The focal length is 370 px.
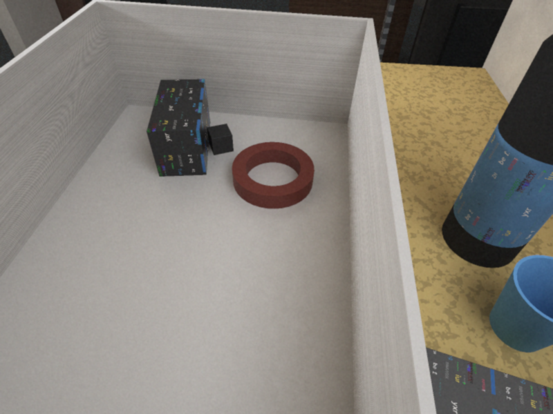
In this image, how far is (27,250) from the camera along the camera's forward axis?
42.8 centimetres

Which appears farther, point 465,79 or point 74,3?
point 74,3

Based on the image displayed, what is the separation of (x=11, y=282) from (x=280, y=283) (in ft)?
0.96

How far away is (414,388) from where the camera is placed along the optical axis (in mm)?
181

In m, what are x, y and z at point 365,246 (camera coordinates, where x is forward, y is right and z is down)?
(0.347, 0.084, 0.038)

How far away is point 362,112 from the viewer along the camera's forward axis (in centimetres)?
45.8

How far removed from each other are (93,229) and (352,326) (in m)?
0.33

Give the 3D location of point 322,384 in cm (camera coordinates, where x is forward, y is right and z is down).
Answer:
(33.4, 4.2, 16.3)

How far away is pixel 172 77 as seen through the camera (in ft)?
1.96

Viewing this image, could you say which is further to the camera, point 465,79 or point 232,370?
point 465,79

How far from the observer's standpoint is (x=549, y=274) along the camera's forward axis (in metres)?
0.36

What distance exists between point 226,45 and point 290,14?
0.349 ft

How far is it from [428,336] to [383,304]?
0.504ft

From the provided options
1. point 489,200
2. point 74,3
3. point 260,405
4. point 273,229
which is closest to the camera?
point 260,405

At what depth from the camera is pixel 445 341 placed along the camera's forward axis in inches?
14.47

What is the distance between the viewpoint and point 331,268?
1.380 feet

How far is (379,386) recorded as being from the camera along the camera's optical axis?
24.5 centimetres

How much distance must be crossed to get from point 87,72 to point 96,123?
74mm

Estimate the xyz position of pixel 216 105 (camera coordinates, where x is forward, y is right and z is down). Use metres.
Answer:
(0.626, -0.102, -0.173)

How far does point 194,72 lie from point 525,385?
0.57 m

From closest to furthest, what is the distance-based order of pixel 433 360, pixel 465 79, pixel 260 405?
pixel 433 360, pixel 260 405, pixel 465 79

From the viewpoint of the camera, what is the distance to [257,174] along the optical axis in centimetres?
52.7
